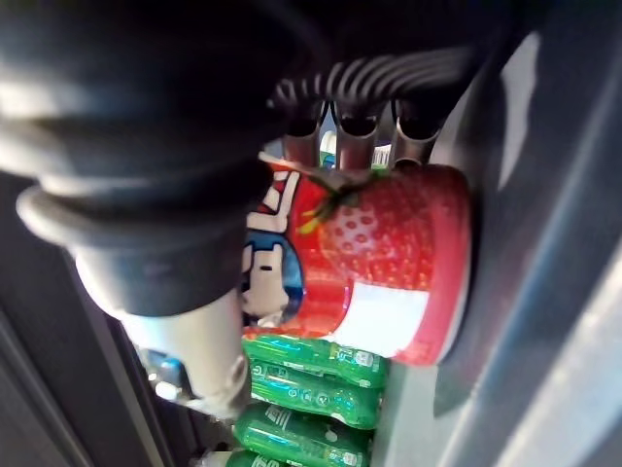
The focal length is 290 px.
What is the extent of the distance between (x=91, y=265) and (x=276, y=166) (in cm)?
5.4

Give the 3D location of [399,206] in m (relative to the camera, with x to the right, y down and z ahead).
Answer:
(0.027, -0.010, 0.081)

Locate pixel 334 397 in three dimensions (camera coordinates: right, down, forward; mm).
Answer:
(34, 162, 313)

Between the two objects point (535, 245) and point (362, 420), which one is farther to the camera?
point (362, 420)

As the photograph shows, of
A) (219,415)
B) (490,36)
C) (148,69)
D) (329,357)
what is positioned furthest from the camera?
(329,357)

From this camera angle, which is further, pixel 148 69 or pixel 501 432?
pixel 501 432

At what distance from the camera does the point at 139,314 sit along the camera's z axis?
64 mm

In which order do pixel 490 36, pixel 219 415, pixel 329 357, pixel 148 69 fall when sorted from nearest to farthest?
pixel 148 69 < pixel 490 36 < pixel 219 415 < pixel 329 357

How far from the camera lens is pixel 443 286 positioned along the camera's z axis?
7.9cm

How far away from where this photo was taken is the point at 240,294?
0.248 ft

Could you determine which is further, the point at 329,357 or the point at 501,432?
the point at 329,357

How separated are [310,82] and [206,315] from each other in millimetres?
59

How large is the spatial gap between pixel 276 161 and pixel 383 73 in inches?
1.47

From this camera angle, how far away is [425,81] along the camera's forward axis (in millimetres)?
71

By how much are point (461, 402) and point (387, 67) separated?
91 mm

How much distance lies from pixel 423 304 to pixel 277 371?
0.943 feet

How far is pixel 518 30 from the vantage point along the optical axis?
0.064m

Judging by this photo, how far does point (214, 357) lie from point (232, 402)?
0.021 metres

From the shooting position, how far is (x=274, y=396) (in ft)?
1.107

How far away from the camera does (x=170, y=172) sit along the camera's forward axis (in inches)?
1.83

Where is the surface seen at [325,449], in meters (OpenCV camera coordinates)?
(0.026, 0.237, 0.340)

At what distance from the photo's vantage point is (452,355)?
93 mm

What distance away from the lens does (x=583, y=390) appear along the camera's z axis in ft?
0.133
